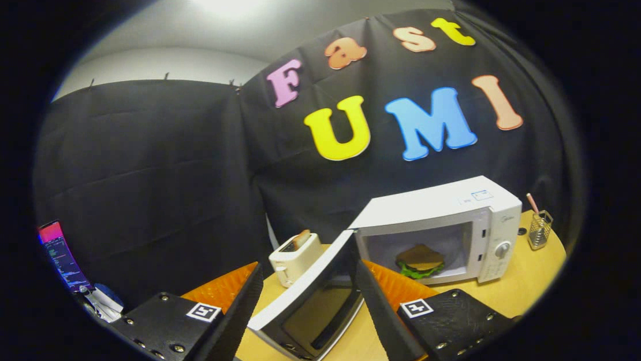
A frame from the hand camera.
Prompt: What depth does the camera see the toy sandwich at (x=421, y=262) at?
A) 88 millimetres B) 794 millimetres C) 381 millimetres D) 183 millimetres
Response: C

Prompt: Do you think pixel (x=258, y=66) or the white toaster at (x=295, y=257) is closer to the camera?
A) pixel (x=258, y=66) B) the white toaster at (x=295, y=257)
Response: B

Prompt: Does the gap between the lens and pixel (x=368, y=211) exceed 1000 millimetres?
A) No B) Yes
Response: A

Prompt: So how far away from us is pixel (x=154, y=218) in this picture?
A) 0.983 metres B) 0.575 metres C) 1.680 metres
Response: B

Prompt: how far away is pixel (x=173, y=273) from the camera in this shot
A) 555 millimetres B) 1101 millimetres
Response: A

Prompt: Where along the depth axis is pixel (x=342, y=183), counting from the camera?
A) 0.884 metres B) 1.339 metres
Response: A

